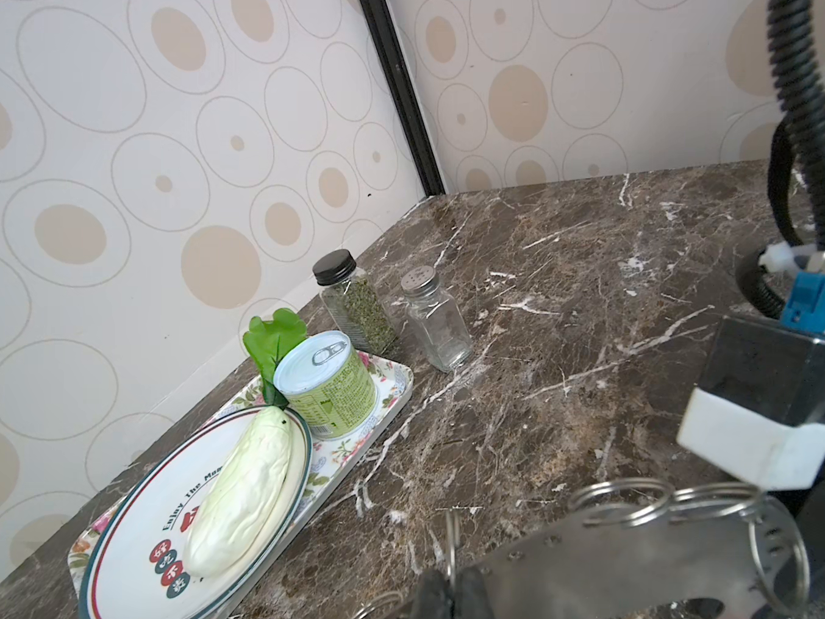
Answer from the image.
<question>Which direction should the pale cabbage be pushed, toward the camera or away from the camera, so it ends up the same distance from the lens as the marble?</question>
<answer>Away from the camera</answer>
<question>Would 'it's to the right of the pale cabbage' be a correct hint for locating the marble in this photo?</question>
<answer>Yes</answer>
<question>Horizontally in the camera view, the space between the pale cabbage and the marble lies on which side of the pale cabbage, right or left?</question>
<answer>Right</answer>
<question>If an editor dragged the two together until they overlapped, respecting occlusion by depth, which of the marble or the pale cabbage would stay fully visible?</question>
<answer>The pale cabbage</answer>
